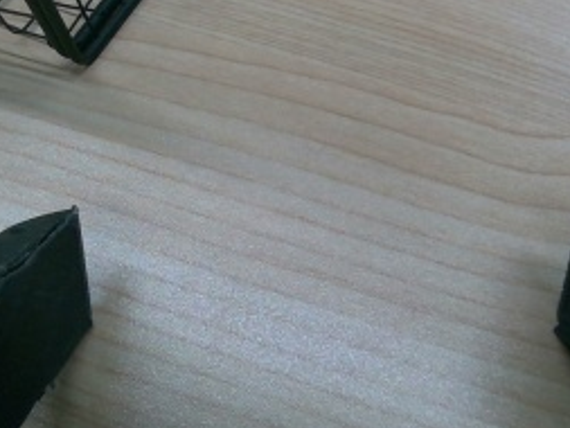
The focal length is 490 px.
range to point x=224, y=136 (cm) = 11.4
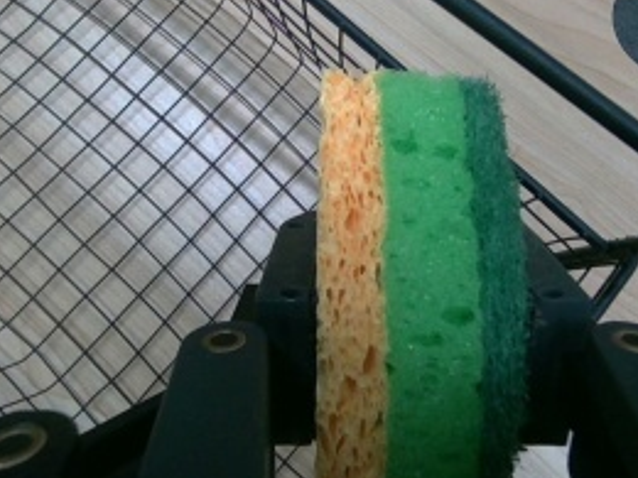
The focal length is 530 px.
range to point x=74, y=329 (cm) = 19.0
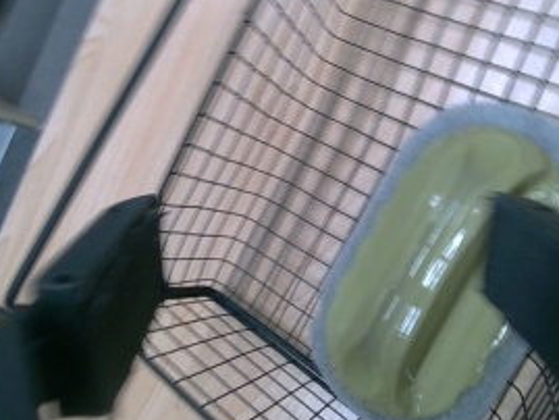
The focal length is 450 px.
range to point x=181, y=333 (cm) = 26.0
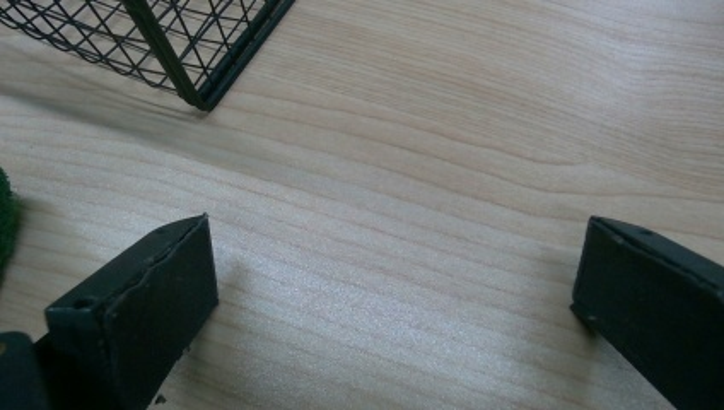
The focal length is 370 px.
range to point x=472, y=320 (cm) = 9.2
